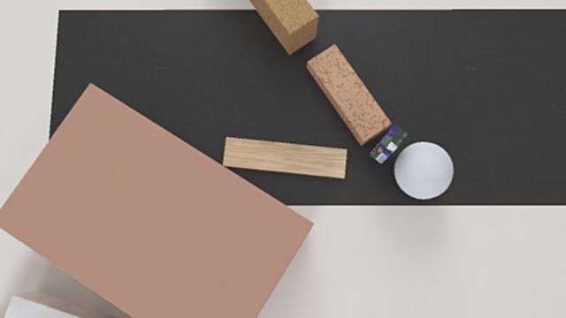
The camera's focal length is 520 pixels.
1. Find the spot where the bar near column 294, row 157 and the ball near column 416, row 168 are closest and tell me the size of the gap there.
2 in
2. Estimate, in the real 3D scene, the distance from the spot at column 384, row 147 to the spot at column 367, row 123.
2 in
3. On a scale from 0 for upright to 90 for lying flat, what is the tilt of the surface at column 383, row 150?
1 deg
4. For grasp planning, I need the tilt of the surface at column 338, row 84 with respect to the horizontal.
0 deg
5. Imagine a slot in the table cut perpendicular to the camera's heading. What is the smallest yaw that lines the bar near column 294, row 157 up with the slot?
6 deg
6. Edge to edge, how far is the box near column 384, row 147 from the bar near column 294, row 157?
1 in
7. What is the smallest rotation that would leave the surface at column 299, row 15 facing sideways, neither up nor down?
90 deg
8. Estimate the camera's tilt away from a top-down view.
10 deg
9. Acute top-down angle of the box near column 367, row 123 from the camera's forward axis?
32 deg
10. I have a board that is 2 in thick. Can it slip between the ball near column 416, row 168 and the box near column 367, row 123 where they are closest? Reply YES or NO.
NO
